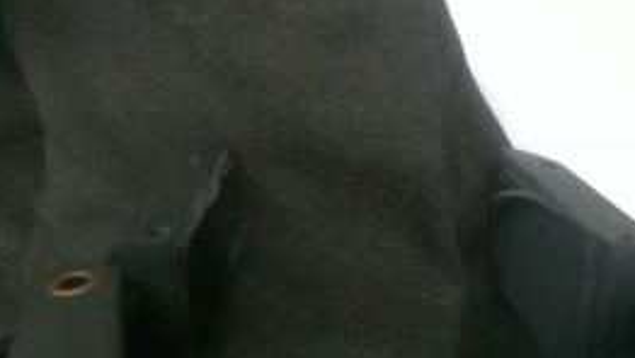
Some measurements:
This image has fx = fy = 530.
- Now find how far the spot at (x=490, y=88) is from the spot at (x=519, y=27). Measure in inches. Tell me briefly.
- 0.7 inches
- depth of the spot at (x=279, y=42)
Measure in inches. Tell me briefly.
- 4.1 inches or so.
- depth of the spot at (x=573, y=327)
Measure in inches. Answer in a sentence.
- It's about 2.8 inches away.
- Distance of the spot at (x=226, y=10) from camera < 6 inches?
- Yep
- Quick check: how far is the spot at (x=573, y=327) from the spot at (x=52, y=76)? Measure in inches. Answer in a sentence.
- That's roughly 4.6 inches.
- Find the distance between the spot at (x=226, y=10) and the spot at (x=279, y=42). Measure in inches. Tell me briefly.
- Straight line: 0.6 inches.
